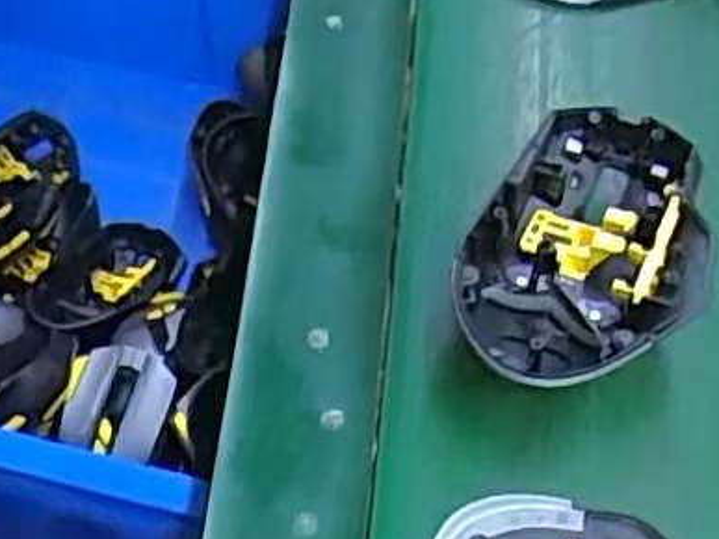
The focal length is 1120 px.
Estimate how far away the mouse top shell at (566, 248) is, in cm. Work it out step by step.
Endpoints: (580, 107), (580, 385)
Actual span: about 9.2 cm
Span in the image = 385 - 107 = 278 px
Depth = focal length * actual span / span in the image = 1120 * 9.2 / 278 = 37.1 cm
